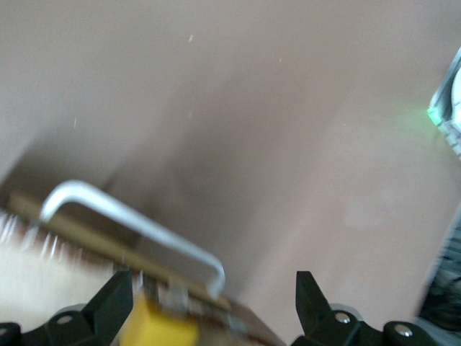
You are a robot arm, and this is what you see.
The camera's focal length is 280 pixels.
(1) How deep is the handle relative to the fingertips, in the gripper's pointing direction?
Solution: 13.1 cm
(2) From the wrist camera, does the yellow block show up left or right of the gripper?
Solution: left
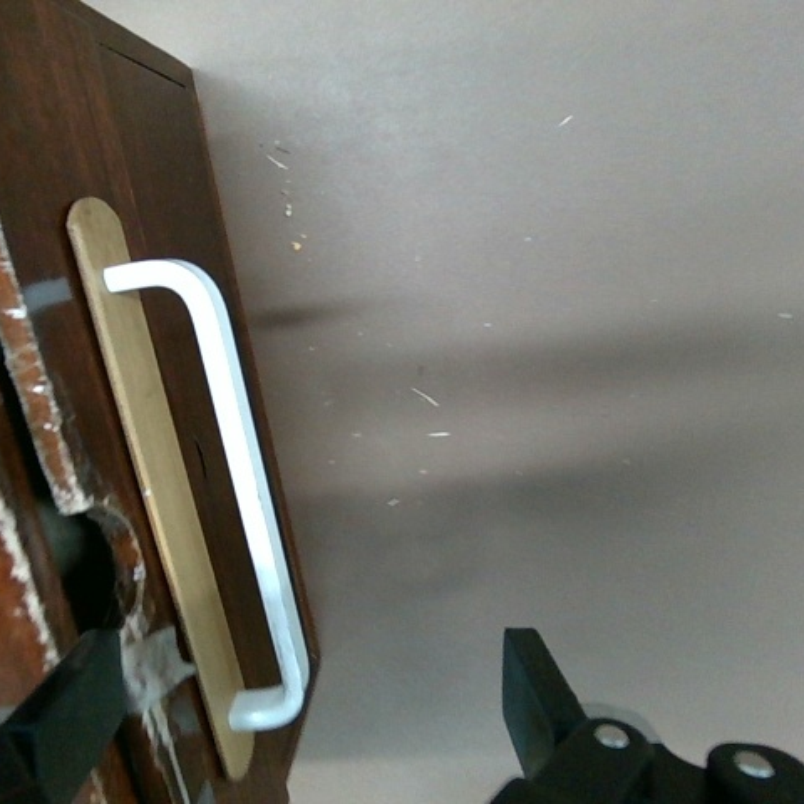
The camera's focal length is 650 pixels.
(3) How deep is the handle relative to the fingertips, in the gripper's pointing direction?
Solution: 4.6 cm
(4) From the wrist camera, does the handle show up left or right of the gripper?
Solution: left
